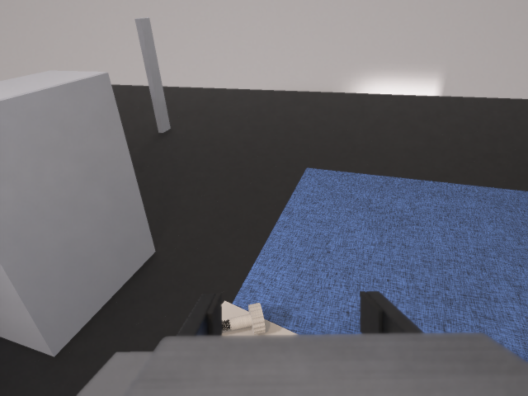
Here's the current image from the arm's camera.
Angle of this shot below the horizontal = 30 degrees
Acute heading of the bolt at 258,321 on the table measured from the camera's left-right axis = 13 degrees
